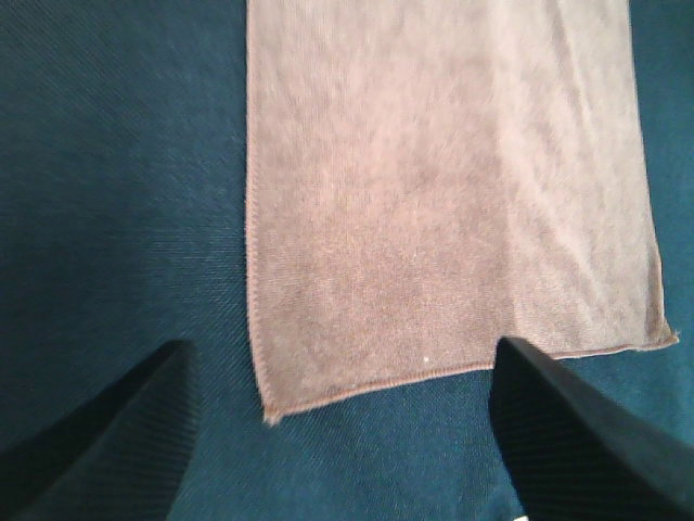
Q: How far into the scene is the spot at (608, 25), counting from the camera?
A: Estimated at 40.8 cm.
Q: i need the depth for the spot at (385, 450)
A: Looks like 25.8 cm.
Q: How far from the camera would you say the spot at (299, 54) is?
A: That's 25.5 cm.
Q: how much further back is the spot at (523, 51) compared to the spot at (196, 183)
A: Roughly 12.7 cm.
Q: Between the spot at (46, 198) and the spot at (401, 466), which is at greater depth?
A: The spot at (401, 466).
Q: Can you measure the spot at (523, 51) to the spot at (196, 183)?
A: Close to 23.8 cm.
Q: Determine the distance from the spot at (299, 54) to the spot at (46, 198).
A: The distance is about 12.8 cm.
